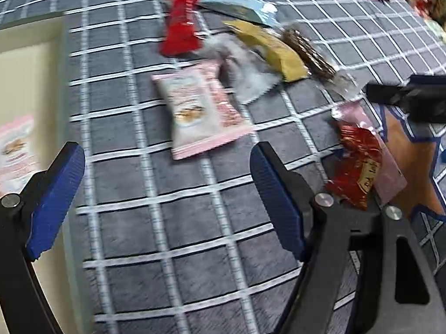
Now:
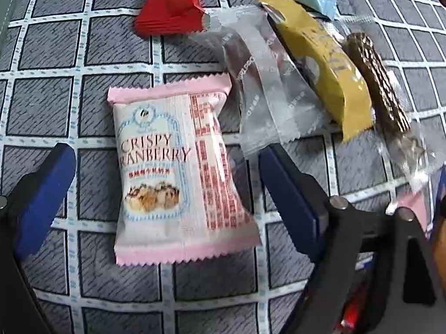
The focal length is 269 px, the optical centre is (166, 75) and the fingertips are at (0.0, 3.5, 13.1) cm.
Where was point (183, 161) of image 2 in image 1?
[202, 93]
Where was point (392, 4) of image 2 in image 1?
[318, 9]
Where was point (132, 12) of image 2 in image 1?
[154, 40]
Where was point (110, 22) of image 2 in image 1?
[142, 46]
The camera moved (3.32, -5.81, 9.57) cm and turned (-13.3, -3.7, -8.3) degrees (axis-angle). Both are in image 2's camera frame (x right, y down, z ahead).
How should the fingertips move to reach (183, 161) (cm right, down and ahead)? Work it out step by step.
Match in image 1: (202, 93)
Lens distortion: small
Without the rotation = (202, 93) rotated by (13.3, 3.7, 8.3) degrees = (222, 37)
Disparity in y = 37 − 161 = -124 px
Pixels from centre = 37 − 75 = -38 px
Depth = (focal length × move down − pixels from centre × move ahead) / disparity = (269 × (-5.81) − (-38) × 9.57) / (-124) = (-1562.89 − (-363.66)) / (-124) = -1199.23 / (-124) = 9.7 cm
Right of the camera = (x − centre x) × depth / focal length = (183 − 166) × 9.7 / 269 = 0.6 cm
Down from the camera = (y − centre y) × depth / focal length = (161 − 75) × 9.7 / 269 = 3.1 cm
Offset = (right, down, depth) − fingertips = (0.6, 3.1, 9.7) − (0.0, 3.5, 13.1) = (0.6, -0.4, -3.4) cm
Would closing now pinch that exact spot? maybe
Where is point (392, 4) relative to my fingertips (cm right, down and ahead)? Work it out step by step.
Match in image 1: (318, 9)
Lens distortion: too large to triangulate
Depth by eye ≈ 16.5 cm
Right of the camera ≈ 19.5 cm
Down from the camera ≈ -6.2 cm
Offset = (right, down, depth) − fingertips = (19.5, -6.2, 16.5) − (0.0, 3.5, 13.1) = (19.5, -9.7, 3.4) cm
Would closing now pinch that exact spot? no
